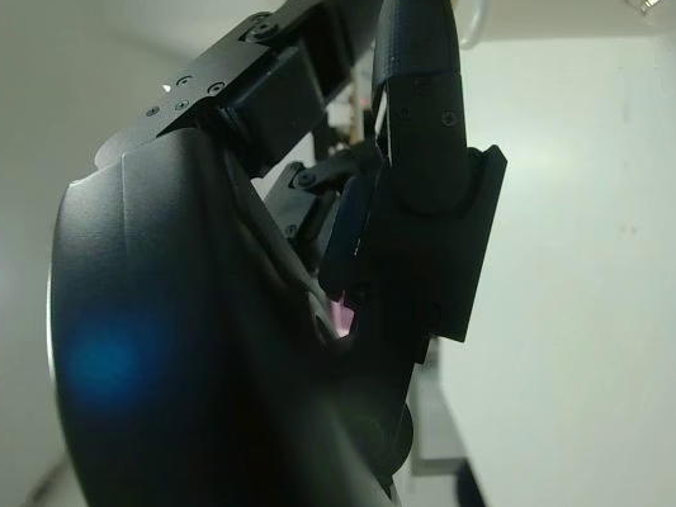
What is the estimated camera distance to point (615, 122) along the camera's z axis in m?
0.22

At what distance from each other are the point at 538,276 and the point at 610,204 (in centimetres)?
12.0

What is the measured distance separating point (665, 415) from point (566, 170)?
0.17m

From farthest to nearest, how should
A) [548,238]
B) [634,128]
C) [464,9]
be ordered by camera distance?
1. [548,238]
2. [634,128]
3. [464,9]

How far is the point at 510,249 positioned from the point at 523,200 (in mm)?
62

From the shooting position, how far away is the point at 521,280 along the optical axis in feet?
1.25

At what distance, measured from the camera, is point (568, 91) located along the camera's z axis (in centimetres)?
26.2

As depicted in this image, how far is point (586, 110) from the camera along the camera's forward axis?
0.805 feet

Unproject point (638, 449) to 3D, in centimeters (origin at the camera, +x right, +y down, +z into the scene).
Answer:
(19.0, 12.4, 24.1)

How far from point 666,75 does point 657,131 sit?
1.09 inches

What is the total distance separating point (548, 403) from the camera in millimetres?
359

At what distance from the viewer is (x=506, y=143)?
1.226 feet

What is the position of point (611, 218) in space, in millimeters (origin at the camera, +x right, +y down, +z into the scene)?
(174, -22, 237)

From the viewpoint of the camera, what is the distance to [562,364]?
0.32 m

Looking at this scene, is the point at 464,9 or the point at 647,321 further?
the point at 647,321

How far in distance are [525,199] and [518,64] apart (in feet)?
0.41

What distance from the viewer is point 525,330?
15.16 inches

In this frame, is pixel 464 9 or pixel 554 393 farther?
pixel 554 393

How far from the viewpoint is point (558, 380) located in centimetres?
33.5

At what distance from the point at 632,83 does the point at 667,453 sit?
8.31 inches

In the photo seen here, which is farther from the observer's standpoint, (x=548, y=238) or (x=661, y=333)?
(x=548, y=238)

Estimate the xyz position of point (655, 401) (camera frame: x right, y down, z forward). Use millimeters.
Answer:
(185, 86, 222)

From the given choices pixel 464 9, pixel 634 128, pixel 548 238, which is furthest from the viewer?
pixel 548 238
